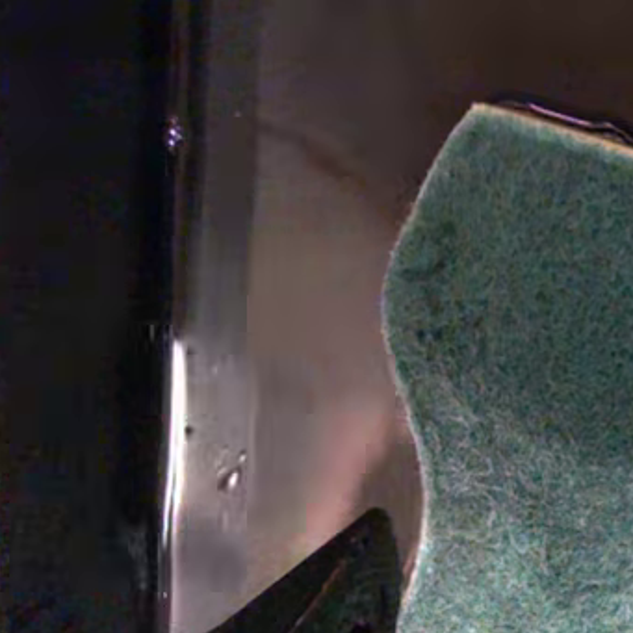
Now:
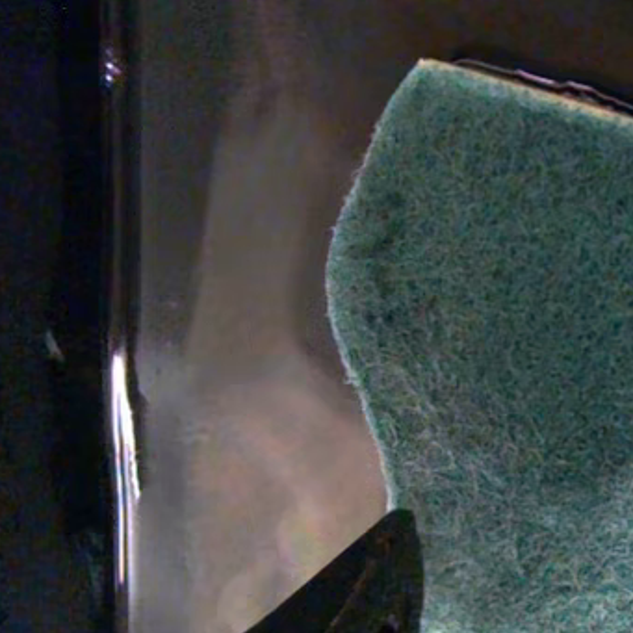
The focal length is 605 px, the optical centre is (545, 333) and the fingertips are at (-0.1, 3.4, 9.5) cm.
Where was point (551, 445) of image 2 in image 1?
[584, 452]
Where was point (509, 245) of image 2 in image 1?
[551, 270]
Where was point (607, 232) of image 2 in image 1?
out of view
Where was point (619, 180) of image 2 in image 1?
out of view
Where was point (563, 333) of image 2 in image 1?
[598, 349]
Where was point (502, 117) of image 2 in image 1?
[548, 157]
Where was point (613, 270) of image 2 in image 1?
out of view
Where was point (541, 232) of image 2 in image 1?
[579, 259]
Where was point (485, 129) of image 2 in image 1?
[532, 167]
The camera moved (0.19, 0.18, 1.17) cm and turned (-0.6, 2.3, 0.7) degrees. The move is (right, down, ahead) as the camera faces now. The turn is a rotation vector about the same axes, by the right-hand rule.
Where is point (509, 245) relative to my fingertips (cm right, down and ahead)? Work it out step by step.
Same point in image 1: (551, 270)
Lens distortion: small
Without the rotation = (551, 270) rotated by (0.6, -2.3, -0.7) degrees = (526, 264)
Disparity in y = 264 − 245 = 19 px
Pixels from centre = 264 − 333 = -69 px
Depth = (focal length × move down − pixels from centre × move ahead) ÷ disparity = (605 × 0.18 − (-69) × 1.17) ÷ 19 = (108.9 − (-80.73)) ÷ 19 = 189.63 ÷ 19 = 10.0 cm
Right of the camera = (x − centre x) × depth ÷ focal length = (509 − 545) × 10.0 ÷ 605 = -0.6 cm
Down from the camera = (y − centre y) × depth ÷ focal length = (245 − 333) × 10.0 ÷ 605 = -1.5 cm
Offset = (right, down, depth) − fingertips = (-0.6, -1.5, 10.0) − (-0.1, 3.4, 9.5) = (-0.5, -4.9, 0.5) cm
Between the fingers? no
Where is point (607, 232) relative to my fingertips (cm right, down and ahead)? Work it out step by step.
Same point in image 1: out of view, so can't triangulate
Estimated depth ≈ 9.8 cm
Right of the camera = (x − centre x) × depth ÷ focal length = (607 − 545) × 9.8 ÷ 605 = 1.0 cm
Down from the camera = (y − centre y) × depth ÷ focal length = (232 − 333) × 9.8 ÷ 605 = -1.6 cm
Offset = (right, down, depth) − fingertips = (1.0, -1.6, 9.8) − (-0.1, 3.4, 9.5) = (1.1, -5.0, 0.3) cm
Between the fingers? no
